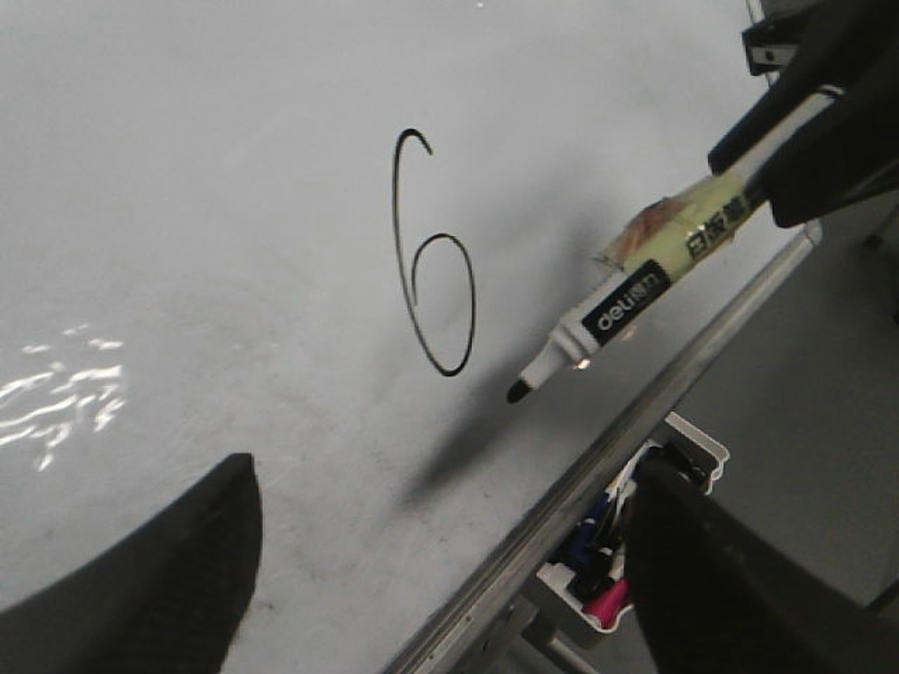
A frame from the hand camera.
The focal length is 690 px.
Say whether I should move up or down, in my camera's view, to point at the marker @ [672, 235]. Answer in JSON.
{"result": "up"}

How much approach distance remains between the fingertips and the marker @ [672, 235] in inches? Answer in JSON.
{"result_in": 3.3}

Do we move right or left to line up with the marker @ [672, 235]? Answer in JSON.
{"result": "right"}

